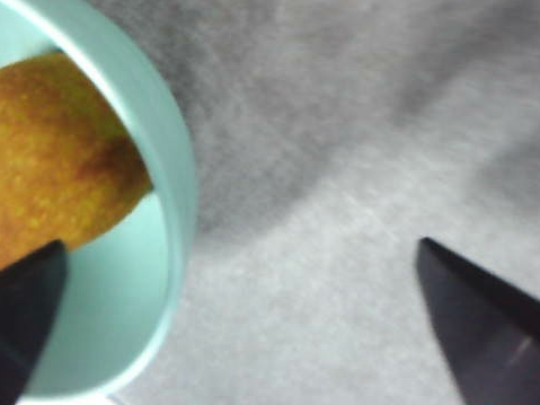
Q: Looking at the wrist camera feed, what's the up/down separation between the golden fruit at (23, 161) and the gripper's pointing line? Tell me briefly.
A: Move 2.0 cm up.
